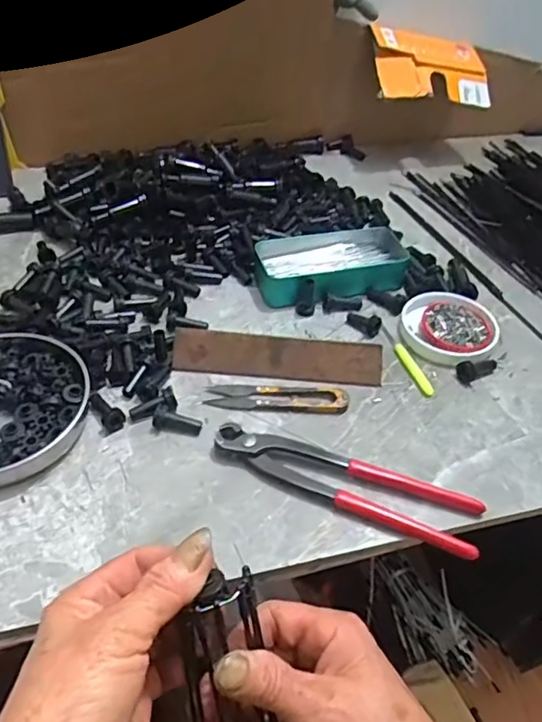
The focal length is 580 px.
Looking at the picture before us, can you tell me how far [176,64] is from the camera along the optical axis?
103.7cm

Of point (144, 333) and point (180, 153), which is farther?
point (180, 153)

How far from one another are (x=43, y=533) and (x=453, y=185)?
0.666m

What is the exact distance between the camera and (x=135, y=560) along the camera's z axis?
0.290 meters

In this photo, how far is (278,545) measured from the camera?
0.397m

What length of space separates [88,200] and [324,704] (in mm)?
592

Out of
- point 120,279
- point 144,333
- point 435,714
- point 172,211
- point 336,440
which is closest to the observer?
point 336,440

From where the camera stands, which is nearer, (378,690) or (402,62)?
(378,690)

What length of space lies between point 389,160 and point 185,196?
396mm

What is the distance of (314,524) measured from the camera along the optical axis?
405 millimetres

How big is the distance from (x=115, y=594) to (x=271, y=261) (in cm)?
41.5

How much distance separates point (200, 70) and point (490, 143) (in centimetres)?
52.7

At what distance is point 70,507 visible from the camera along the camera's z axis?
1.338ft

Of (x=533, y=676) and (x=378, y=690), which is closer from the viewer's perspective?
(x=378, y=690)

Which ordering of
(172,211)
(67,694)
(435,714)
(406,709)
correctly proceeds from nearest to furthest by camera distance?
(67,694)
(406,709)
(172,211)
(435,714)

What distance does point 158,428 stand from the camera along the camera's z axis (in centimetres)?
45.9

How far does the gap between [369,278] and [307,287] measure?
77mm

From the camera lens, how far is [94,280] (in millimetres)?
587

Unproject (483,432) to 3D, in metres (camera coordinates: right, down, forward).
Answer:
(0.174, 0.059, 0.476)

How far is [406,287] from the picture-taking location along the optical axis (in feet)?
2.019

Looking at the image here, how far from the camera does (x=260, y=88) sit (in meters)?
0.999

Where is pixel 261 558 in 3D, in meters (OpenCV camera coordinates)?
(-0.006, 0.132, 0.389)

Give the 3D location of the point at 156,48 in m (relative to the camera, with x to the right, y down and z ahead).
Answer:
(-0.208, -0.568, 1.053)
